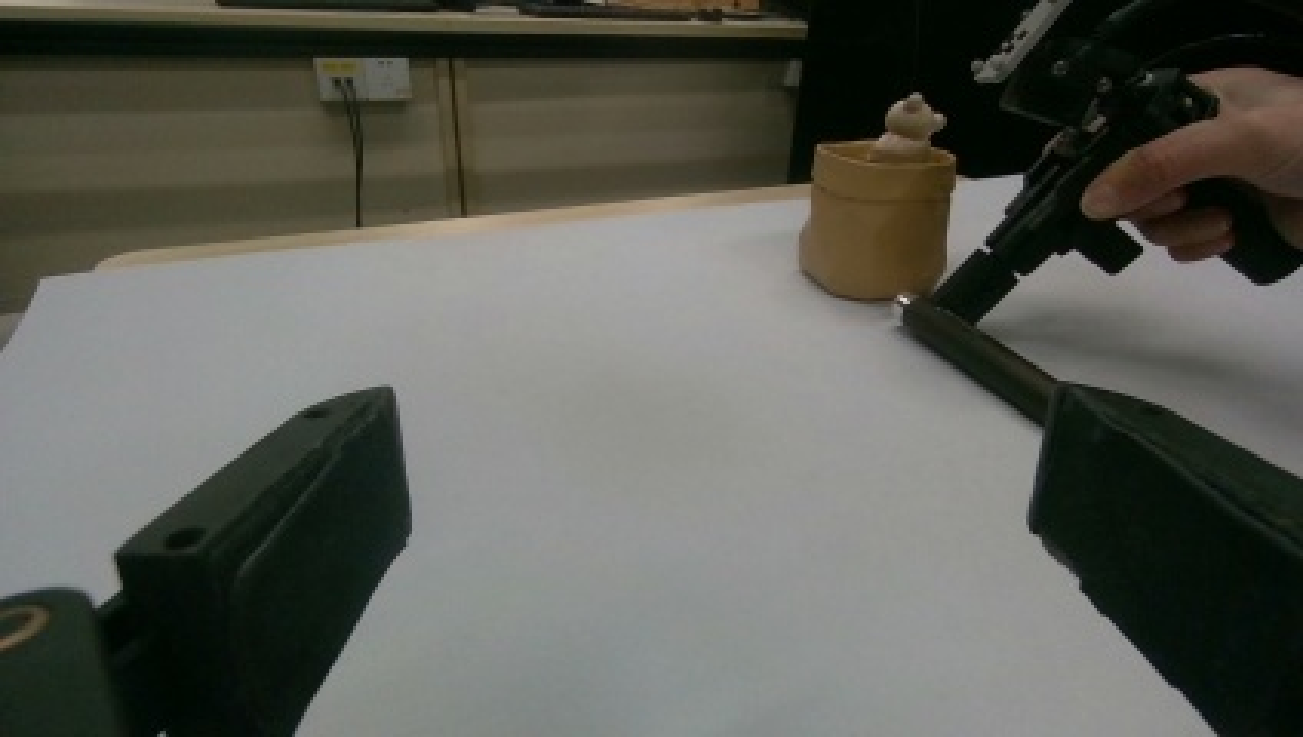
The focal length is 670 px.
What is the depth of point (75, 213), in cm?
118.7
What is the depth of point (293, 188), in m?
1.332
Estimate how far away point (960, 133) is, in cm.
122.1
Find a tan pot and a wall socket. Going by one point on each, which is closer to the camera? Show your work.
Tan pot: pixel (880, 204), depth: about 35.1 cm
Wall socket: pixel (376, 75), depth: about 129.6 cm
Depths: 35.1 < 129.6
Closer to the camera: tan pot
